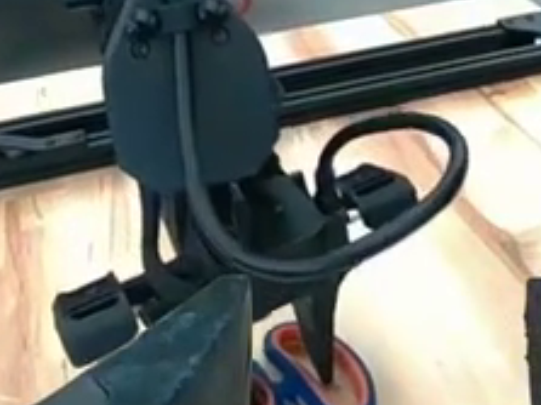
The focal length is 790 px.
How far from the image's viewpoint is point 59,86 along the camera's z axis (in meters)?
0.734

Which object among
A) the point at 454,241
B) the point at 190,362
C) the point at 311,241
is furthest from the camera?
the point at 454,241

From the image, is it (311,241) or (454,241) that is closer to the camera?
(311,241)

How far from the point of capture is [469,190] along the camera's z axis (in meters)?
0.553

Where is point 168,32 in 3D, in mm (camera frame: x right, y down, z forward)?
(-35, -58, 269)

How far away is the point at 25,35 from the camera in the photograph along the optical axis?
8.747 feet

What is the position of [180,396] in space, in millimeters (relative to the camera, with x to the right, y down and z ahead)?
(-8, 17, 71)

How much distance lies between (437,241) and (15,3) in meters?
2.743

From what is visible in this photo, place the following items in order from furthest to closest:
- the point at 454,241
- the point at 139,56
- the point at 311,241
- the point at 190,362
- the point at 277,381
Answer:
the point at 454,241
the point at 277,381
the point at 311,241
the point at 139,56
the point at 190,362

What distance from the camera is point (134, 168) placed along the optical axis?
0.919 feet

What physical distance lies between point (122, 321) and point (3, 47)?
245.8 cm

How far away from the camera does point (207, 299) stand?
3.69 inches

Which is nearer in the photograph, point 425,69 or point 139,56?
point 139,56

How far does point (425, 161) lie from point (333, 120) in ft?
0.318

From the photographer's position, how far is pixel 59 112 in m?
0.657

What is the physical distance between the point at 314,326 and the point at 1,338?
0.687ft

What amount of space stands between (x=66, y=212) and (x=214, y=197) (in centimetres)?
30.9

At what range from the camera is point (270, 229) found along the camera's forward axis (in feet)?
1.068

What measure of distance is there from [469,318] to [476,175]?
149 mm

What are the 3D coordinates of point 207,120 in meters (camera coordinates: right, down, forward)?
(-0.022, -0.030, 0.280)

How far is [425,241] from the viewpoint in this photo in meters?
0.511

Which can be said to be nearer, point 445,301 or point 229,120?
point 229,120

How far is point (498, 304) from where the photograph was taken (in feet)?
1.504
